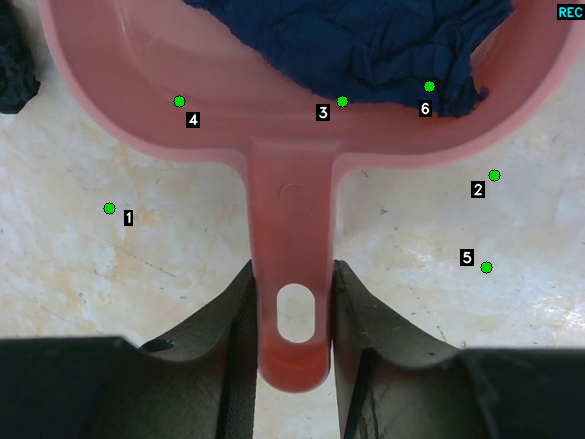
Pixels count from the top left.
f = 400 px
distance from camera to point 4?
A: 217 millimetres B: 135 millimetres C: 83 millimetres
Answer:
B
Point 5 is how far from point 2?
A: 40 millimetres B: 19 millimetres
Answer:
A
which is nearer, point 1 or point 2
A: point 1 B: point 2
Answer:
B
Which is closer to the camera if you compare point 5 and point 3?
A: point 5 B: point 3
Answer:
B
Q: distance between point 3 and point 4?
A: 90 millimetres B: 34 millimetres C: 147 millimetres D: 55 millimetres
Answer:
D
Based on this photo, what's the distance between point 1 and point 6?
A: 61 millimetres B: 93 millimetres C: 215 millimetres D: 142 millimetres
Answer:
D
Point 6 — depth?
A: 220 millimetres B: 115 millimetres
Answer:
B
